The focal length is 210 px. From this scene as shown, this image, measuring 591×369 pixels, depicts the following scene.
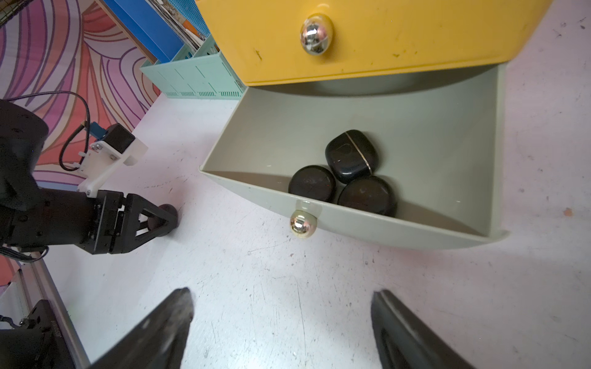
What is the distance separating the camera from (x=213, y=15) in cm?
17.9

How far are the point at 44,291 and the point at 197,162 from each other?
37.6 centimetres

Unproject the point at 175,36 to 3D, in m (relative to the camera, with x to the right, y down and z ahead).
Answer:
(-0.229, -0.289, 0.433)

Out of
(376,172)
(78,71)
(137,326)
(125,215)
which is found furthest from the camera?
(78,71)

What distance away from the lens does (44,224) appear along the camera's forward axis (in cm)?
21.2

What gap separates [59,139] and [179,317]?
686 mm

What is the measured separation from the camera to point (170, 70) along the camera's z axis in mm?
455

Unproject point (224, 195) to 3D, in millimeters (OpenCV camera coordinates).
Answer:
(-91, 15, 313)

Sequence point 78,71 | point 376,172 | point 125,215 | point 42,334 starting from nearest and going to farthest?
point 376,172 → point 125,215 → point 42,334 → point 78,71

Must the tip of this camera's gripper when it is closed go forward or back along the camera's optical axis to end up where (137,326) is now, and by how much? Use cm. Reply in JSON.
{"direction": "back", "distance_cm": 2.4}

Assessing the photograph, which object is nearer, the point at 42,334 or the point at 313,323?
the point at 313,323

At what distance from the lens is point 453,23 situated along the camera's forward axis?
0.382 feet

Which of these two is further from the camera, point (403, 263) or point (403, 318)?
point (403, 263)

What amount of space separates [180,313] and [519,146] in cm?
28.3

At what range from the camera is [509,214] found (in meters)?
0.166

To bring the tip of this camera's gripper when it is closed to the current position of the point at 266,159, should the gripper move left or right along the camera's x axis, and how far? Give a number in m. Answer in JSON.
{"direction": "left", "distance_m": 0.023}

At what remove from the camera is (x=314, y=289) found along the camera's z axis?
0.201m

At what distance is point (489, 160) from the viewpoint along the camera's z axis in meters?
0.111

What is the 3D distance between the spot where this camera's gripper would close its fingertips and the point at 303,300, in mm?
119

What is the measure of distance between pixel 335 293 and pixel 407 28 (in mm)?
197

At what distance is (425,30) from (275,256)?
217mm

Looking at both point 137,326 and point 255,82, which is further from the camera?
point 255,82

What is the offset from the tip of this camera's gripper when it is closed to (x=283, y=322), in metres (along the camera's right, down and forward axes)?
(-0.002, 0.073, 0.103)

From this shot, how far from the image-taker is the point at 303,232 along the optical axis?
168 mm

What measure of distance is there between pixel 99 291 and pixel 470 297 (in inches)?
18.84

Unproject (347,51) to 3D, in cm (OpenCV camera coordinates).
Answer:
(4.6, -9.2, 15.3)

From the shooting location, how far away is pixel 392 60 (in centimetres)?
14.5
